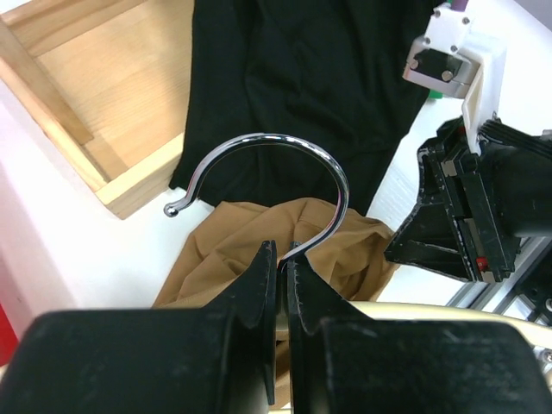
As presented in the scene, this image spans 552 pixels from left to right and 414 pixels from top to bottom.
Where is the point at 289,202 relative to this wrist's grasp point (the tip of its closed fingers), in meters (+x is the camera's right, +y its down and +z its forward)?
(0.008, -0.024, 0.188)

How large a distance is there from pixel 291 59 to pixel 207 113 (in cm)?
10.0

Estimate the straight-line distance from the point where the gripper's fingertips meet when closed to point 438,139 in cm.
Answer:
12.8

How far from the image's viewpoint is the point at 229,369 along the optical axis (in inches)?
1.49

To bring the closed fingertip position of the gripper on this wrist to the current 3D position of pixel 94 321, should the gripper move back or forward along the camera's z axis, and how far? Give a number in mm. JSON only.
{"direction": "back", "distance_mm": 115}

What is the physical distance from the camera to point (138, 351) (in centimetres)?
3.2

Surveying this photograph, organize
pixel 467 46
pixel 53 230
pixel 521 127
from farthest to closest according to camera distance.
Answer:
1. pixel 521 127
2. pixel 53 230
3. pixel 467 46

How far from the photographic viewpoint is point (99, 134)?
14.23 inches

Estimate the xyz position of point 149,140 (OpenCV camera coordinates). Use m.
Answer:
(-0.143, -0.074, 0.367)

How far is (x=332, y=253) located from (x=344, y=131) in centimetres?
13.9

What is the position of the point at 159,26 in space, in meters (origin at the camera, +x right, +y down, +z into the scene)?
(-0.150, -0.225, 0.414)

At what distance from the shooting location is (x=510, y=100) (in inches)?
17.78

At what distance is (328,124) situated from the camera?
1.180 feet

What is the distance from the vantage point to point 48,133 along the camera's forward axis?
0.307 meters

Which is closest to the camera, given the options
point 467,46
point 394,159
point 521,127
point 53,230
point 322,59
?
point 467,46

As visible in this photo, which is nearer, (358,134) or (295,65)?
(295,65)

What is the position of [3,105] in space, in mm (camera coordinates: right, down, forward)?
(-303, -111, 365)

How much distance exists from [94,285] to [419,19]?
419 mm

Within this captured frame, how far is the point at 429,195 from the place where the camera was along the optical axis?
0.737 feet

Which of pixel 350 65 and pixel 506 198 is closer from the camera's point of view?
pixel 506 198

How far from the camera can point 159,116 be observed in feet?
1.237

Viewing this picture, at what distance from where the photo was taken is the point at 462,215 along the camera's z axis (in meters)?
0.208

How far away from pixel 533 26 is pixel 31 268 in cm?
72.3

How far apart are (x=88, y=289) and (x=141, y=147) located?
0.154 metres

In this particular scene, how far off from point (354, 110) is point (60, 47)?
0.348 metres

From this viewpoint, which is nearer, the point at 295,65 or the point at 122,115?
the point at 295,65

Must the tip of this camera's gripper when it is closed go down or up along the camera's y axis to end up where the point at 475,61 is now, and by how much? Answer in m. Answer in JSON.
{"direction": "up", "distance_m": 0.096}
